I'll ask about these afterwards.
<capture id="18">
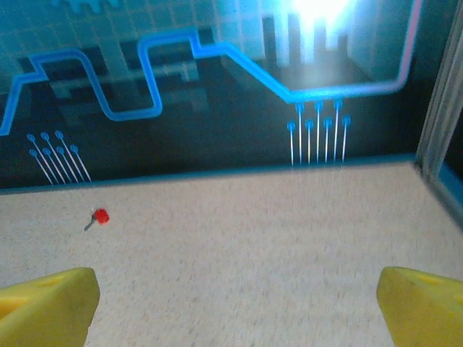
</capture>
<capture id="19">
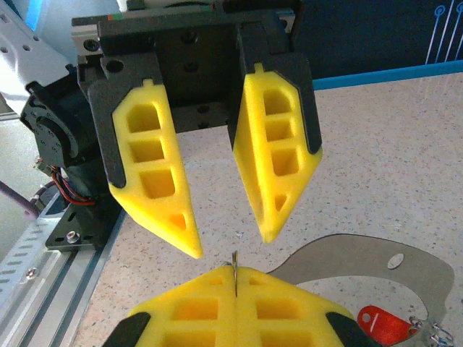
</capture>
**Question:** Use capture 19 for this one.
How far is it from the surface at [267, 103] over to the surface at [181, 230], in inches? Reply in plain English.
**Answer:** I'd say 2.3 inches.

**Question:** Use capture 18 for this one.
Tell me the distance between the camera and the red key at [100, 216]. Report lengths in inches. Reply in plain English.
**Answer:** Somewhere near 22.5 inches.

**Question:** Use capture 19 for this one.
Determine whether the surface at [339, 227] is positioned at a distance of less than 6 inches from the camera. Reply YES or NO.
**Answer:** NO.

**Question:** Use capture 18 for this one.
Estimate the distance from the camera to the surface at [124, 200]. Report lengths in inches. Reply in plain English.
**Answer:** The camera is 24.2 inches from the surface at [124, 200].

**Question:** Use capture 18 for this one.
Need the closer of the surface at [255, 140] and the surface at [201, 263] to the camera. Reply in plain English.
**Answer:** The surface at [201, 263] sits closer.

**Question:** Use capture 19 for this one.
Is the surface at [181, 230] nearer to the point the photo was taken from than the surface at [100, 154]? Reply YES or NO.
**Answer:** YES.

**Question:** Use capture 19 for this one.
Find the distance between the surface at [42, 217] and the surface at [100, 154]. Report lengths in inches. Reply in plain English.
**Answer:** Around 5.1 inches, point to point.

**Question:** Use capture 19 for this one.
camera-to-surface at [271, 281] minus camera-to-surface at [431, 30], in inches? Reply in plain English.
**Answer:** Looks like -18.2 inches.

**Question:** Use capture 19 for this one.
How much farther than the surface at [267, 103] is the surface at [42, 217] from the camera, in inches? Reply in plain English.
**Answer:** 10.1 inches behind.

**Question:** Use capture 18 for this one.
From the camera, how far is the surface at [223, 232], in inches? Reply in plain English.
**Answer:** It's 19.6 inches away.

